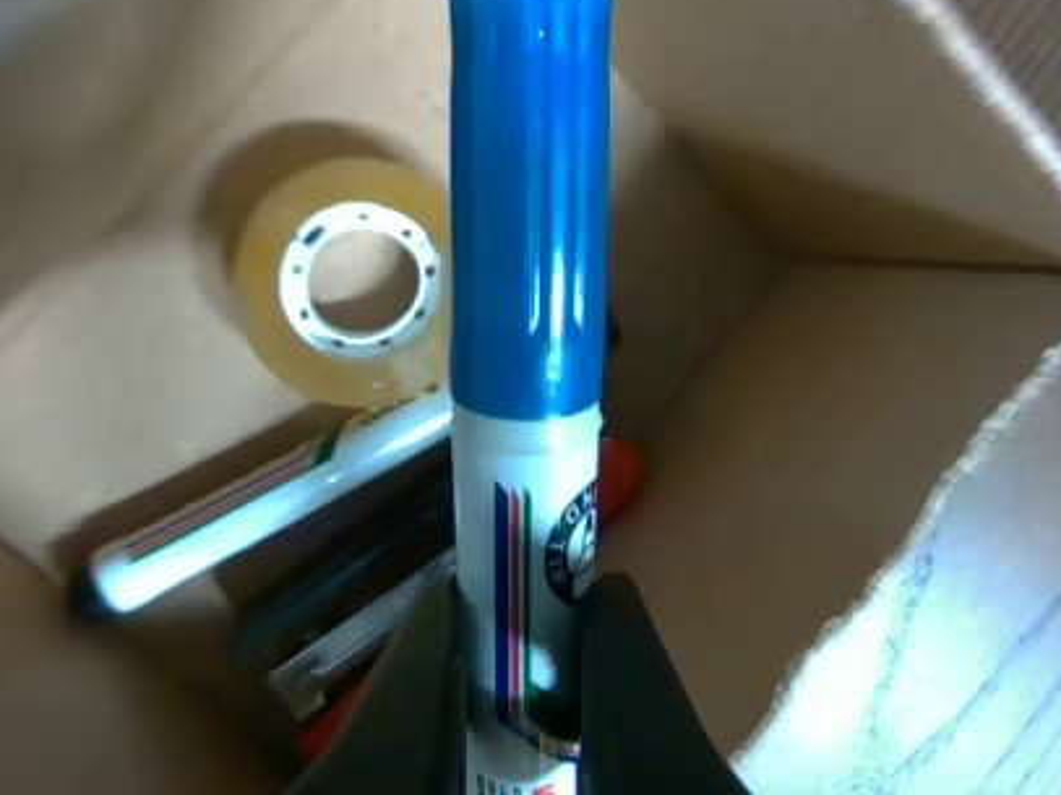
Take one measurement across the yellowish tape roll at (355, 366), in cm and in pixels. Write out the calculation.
Real size ≈ 5.3 cm
Edges: (340, 160), (340, 402)
Apparent size = 402 - 160 = 242 px
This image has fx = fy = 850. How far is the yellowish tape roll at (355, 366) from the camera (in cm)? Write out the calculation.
Distance = focal length · real size / apparent size = 850 · 5.3 / 242 = 18.6 cm
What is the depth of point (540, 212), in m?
0.073
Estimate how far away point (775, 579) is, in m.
0.144
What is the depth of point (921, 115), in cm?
13.2
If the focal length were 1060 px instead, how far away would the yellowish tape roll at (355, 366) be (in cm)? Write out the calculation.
Distance = focal length · real size / apparent size = 1060 · 5.3 / 242 = 23.2 cm
